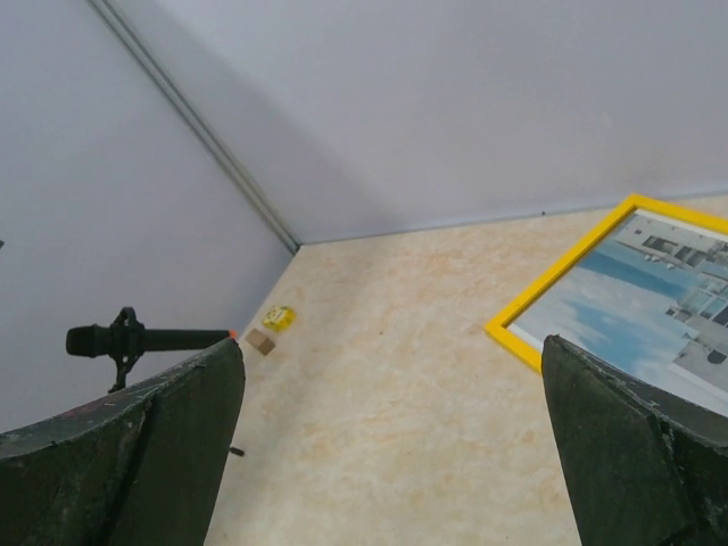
Give the 3D distance separating point column 478, row 431 and point column 679, row 282. In centimeters, please.
Approximately 33.7 cm
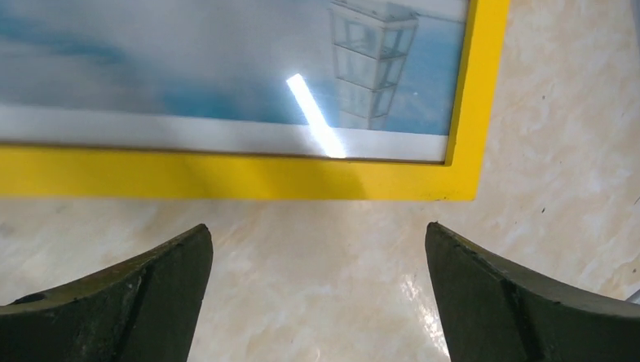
Give the 3D distance separating point column 121, row 119 and point column 274, row 120. In centimeters, please.
Approximately 7.2 cm
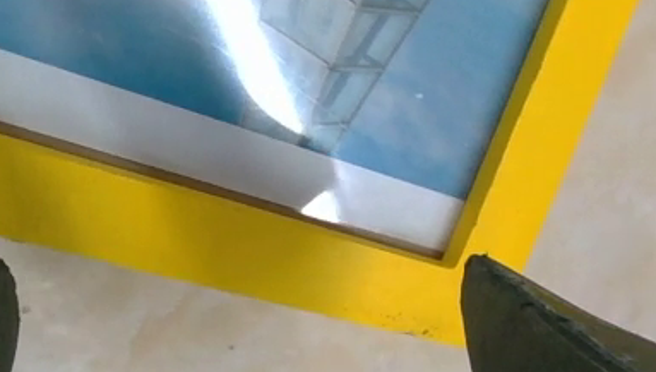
Give the 3D distance separating point column 542, row 105 and point column 536, row 321. In centimeters, please.
Approximately 10.9 cm
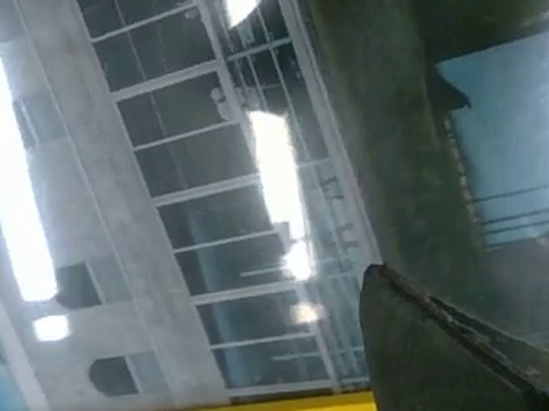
Give the 3D distance separating point column 216, row 314 and point column 37, row 129. In centimeters, please.
Approximately 8.8 cm
